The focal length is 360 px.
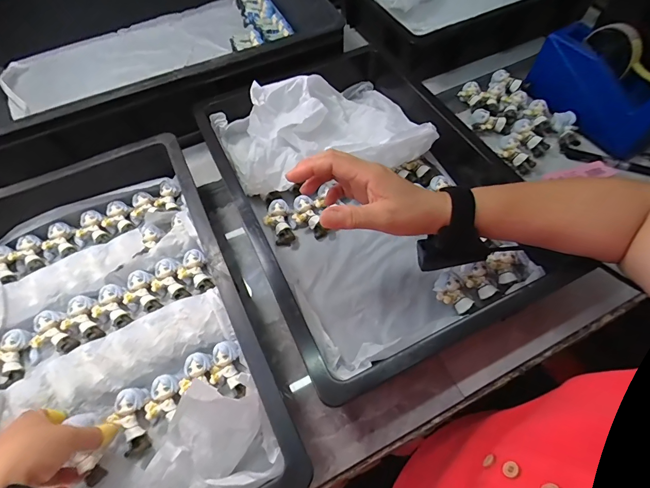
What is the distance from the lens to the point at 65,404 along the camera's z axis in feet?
1.190

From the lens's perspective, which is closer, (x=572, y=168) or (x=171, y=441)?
(x=171, y=441)

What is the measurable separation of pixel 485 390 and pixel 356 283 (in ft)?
0.598

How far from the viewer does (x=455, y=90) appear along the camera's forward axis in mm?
566

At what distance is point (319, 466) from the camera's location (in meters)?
0.352

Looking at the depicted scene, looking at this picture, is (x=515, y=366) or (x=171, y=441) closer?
(x=171, y=441)

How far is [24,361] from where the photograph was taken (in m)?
0.399

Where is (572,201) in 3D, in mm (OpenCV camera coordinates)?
(216, -37, 311)

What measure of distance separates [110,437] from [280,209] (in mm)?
305

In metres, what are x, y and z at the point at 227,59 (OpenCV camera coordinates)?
(-0.140, -0.264, 0.508)

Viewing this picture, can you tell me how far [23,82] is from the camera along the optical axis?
0.668 m

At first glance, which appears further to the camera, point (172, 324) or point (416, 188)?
point (172, 324)

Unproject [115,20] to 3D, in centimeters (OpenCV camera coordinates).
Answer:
(-41.2, -44.0, 69.8)

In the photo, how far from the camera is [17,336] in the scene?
400 millimetres

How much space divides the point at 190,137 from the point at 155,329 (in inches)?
11.03

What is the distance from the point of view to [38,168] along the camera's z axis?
1.653 feet

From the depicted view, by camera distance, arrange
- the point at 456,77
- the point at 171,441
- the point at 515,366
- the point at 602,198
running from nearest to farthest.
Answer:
1. the point at 602,198
2. the point at 171,441
3. the point at 515,366
4. the point at 456,77

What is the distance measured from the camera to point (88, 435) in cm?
30.5

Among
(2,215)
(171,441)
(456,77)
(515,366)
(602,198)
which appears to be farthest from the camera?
(456,77)

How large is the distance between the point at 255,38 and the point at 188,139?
0.944ft

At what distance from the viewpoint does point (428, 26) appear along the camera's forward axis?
59.8 cm

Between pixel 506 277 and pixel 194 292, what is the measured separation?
37.3 cm

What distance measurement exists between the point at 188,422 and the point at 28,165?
43.1 cm
